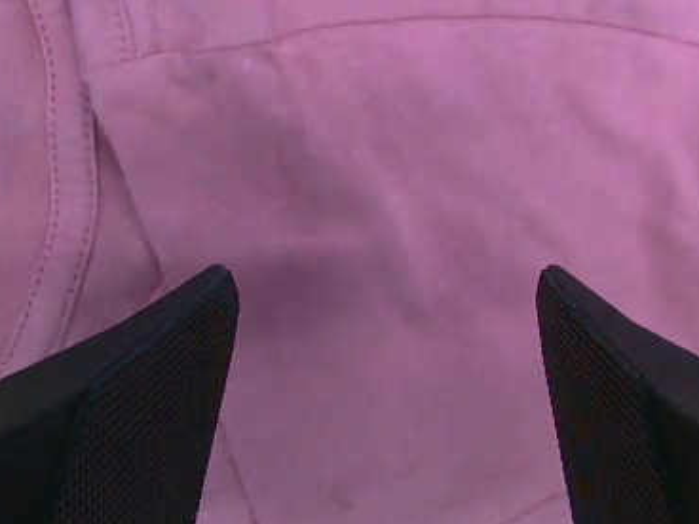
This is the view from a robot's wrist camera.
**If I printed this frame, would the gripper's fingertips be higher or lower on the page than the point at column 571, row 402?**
Higher.

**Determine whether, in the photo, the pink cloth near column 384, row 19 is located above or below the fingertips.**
Above.

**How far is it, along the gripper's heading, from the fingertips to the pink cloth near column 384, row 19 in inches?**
2.9 inches.

